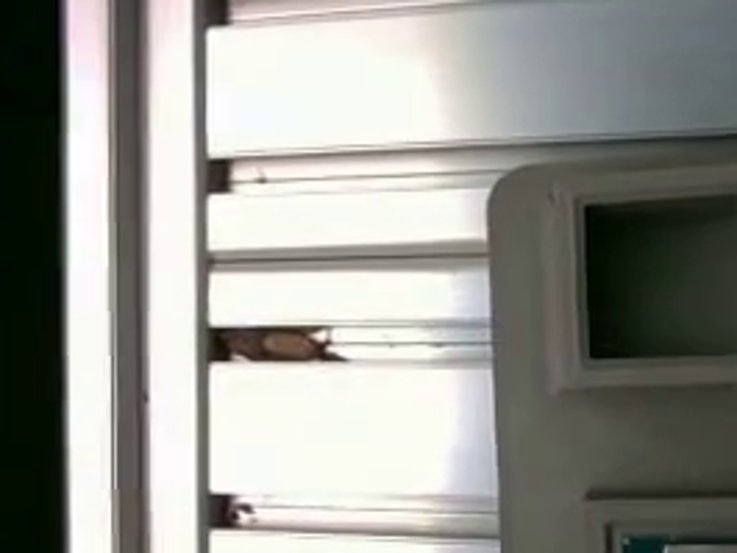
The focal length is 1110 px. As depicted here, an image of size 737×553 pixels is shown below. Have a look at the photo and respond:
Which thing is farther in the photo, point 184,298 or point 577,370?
point 184,298

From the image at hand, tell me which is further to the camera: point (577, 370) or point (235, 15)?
point (235, 15)

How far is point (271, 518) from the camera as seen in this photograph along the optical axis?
0.818 ft

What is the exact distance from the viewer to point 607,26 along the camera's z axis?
23.9 cm

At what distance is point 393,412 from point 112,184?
83mm

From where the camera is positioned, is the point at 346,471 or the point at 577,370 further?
the point at 346,471

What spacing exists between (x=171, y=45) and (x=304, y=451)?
98 mm

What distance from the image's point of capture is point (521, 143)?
240 millimetres

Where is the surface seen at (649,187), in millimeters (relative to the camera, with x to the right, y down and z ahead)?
(49, -15, 201)

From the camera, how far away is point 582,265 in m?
0.201

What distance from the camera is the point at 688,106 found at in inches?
9.23

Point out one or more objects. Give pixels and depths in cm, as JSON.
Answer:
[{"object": "slatted aluminium table", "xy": [365, 23], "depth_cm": 25.0}]

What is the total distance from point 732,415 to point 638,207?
1.88 inches

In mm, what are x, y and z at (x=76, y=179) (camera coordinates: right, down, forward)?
(-68, -23, 255)

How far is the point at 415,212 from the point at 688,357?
6.4 centimetres

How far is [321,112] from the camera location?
0.822ft

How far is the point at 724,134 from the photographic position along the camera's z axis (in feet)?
0.764

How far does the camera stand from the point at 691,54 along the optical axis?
0.235 m
